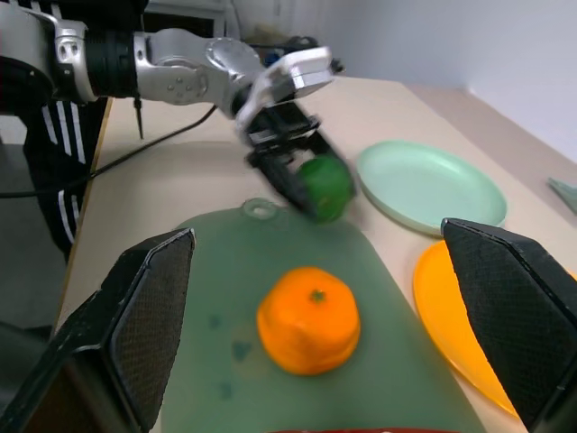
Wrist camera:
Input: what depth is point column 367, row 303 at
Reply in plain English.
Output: 31.1 centimetres or so.
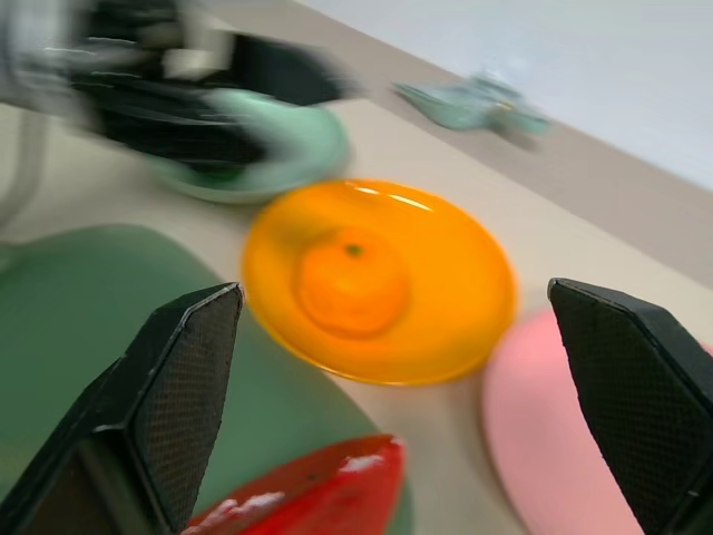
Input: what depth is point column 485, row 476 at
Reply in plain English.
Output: 23.6 centimetres or so.
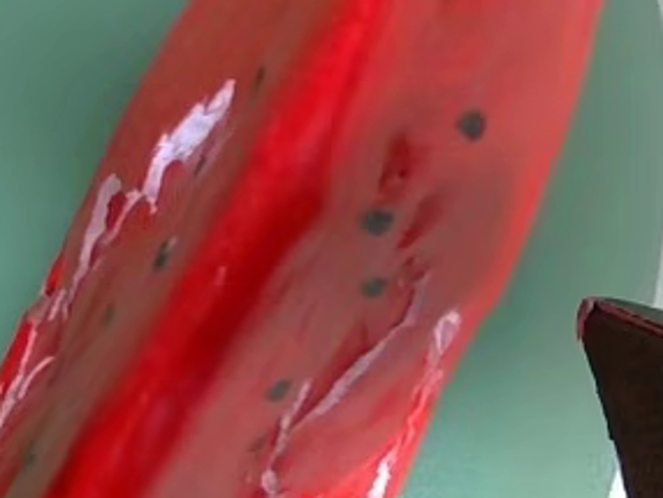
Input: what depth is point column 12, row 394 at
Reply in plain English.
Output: 11.9 centimetres or so.
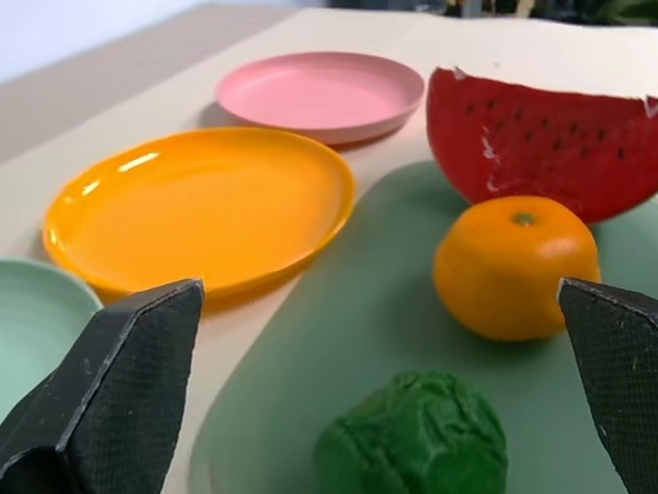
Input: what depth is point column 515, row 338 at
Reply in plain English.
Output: 22.3 centimetres or so.
